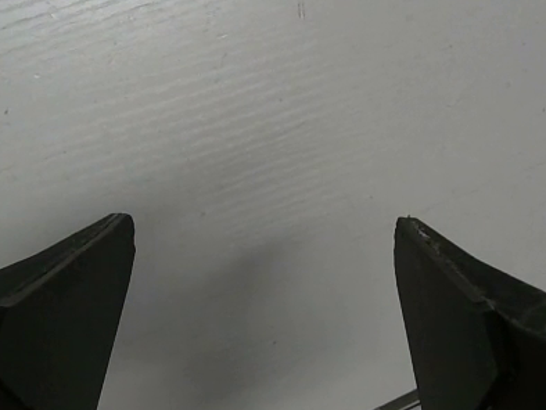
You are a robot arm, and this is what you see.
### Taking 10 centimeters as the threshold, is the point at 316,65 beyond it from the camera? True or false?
True

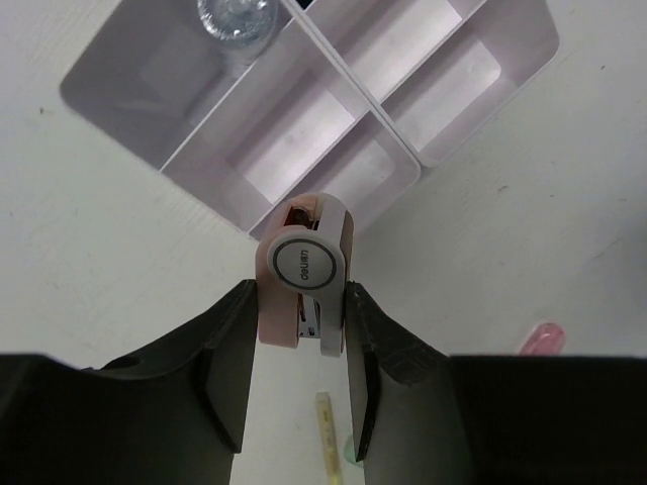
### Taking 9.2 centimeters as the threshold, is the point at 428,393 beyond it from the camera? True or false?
False

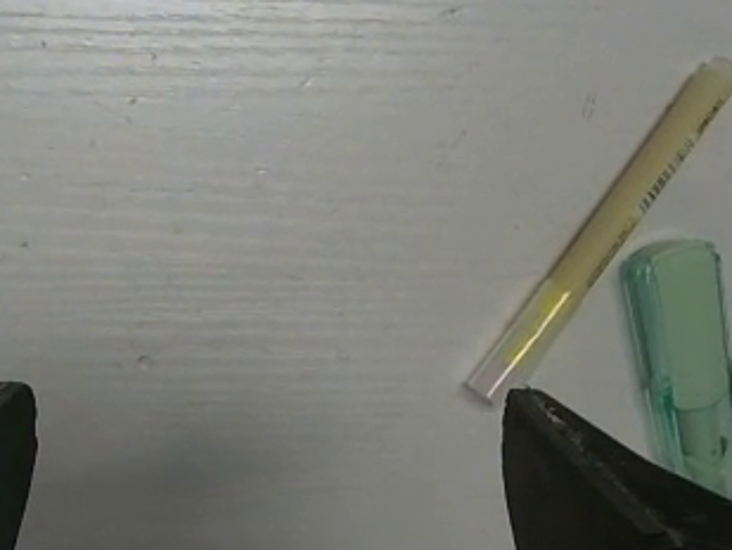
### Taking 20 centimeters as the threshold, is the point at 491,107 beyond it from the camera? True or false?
True

